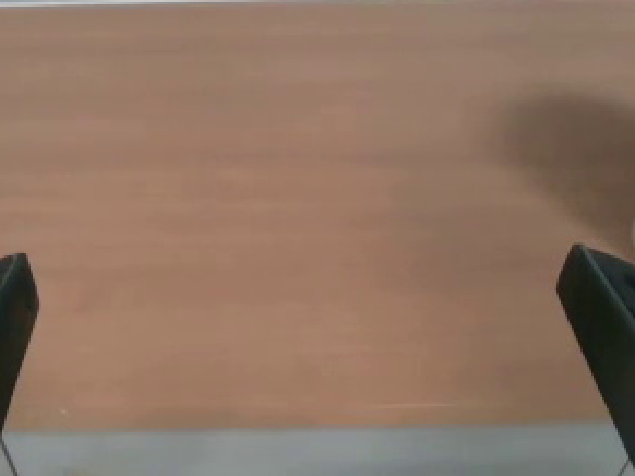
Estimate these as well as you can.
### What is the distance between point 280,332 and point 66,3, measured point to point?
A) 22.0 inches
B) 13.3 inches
A) 22.0 inches

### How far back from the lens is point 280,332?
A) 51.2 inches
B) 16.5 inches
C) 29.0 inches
B) 16.5 inches

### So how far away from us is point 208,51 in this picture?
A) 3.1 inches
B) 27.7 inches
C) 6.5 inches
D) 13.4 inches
B) 27.7 inches

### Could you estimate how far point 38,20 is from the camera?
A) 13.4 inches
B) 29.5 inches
B) 29.5 inches

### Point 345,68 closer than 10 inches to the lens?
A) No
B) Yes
A) No

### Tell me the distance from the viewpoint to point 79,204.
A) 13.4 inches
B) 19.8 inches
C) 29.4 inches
B) 19.8 inches

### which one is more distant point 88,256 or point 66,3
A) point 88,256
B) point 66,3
B) point 66,3

